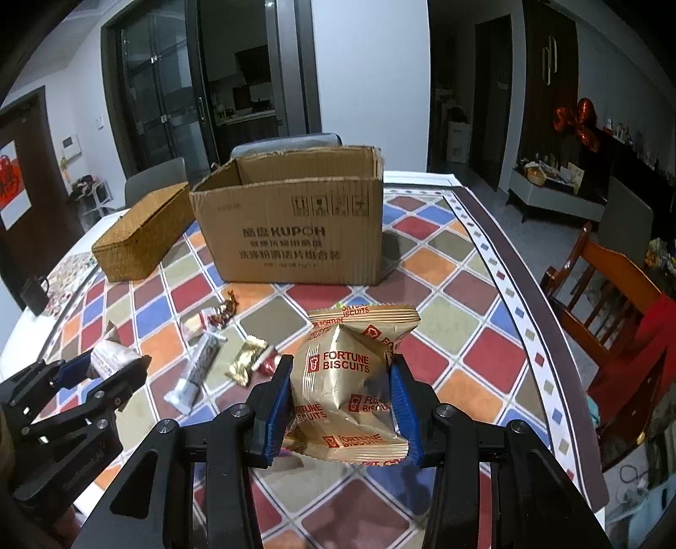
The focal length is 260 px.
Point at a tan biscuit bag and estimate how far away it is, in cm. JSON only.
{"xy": [343, 420], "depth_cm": 8.1}
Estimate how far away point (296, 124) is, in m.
1.334
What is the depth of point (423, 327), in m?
0.291
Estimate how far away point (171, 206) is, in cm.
45.3
